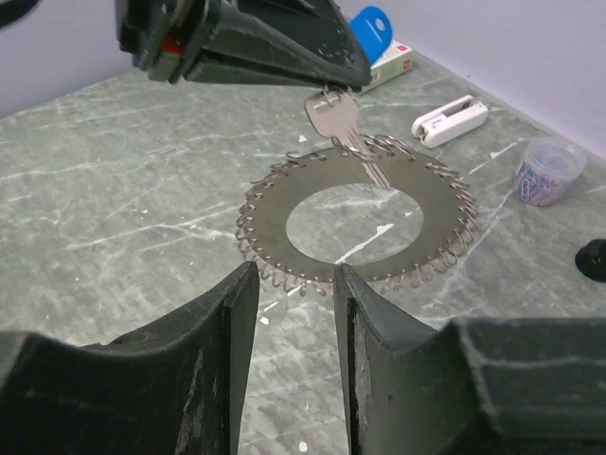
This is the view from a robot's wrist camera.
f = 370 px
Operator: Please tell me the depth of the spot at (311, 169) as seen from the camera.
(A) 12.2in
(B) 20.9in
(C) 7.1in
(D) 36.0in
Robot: C
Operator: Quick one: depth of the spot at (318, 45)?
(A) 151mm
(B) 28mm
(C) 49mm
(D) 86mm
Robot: A
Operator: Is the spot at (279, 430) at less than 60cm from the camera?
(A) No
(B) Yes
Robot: B
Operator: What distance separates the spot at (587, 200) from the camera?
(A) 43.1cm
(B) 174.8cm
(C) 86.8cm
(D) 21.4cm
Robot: A
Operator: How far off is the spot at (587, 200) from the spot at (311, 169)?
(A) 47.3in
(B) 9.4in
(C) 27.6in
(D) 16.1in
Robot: D
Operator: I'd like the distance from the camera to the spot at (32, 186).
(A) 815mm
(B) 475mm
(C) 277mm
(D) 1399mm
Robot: B
